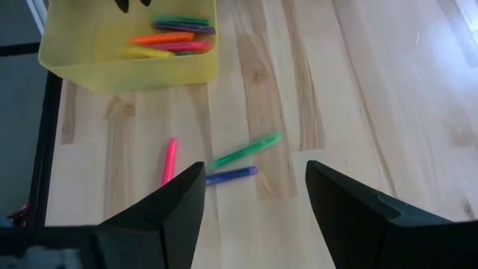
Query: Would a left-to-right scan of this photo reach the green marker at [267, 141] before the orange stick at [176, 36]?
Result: no
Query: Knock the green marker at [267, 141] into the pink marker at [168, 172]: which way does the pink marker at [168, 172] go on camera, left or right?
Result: left
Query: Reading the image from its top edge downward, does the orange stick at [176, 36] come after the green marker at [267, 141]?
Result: no
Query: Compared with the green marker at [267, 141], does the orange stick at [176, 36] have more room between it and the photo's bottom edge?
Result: yes
